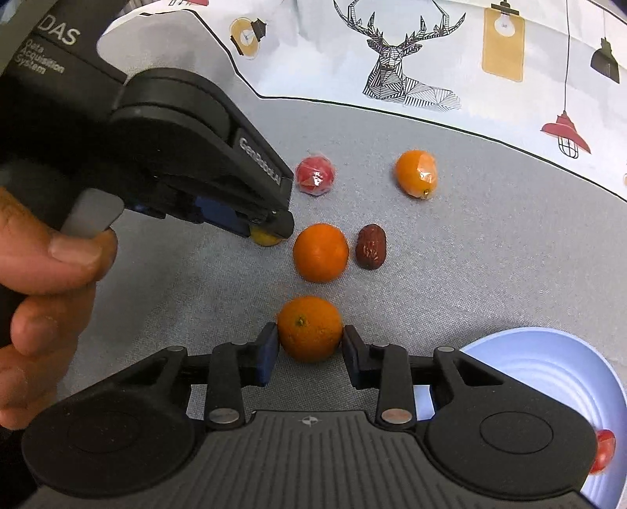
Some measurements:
1. what is distance of the surface at 291,282 to the camera
Use centimetres. Digits only.
19.6
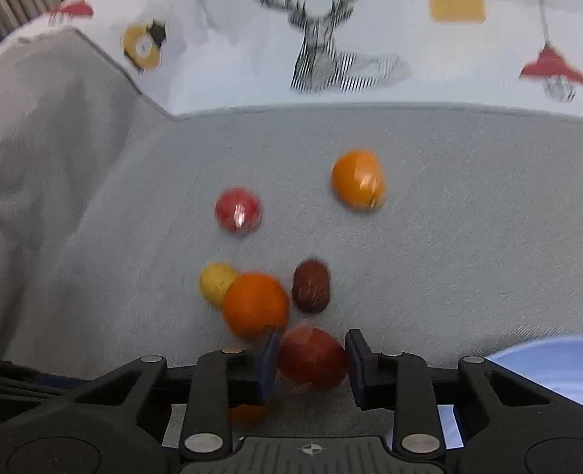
2. what is distance of the surface at 223,175 to the camera
Use centimetres. Digits only.
29.8
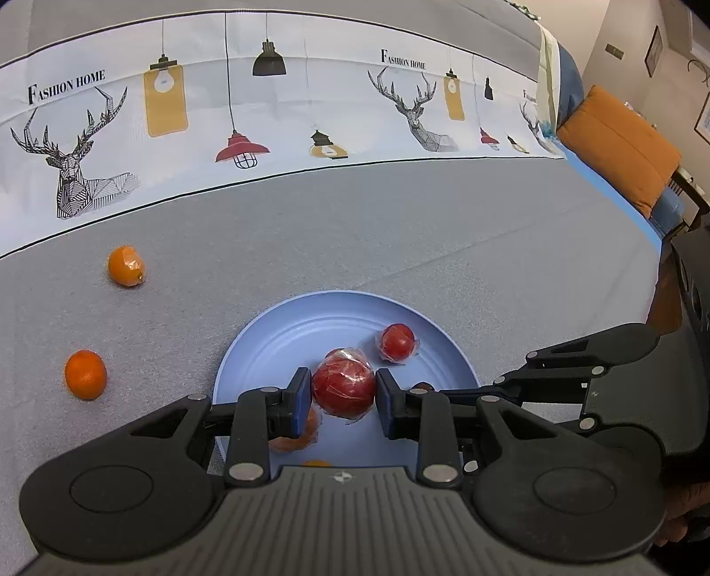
3. what is distance of the surface at 483,338 to the camera
Use centimetres. Digits only.
30.8
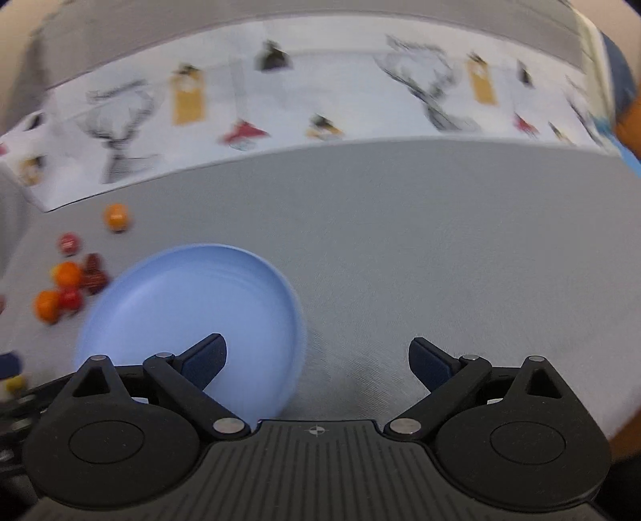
4. what is distance of the surface at 497,71 to the camera
Use centimetres. Digits only.
49.6
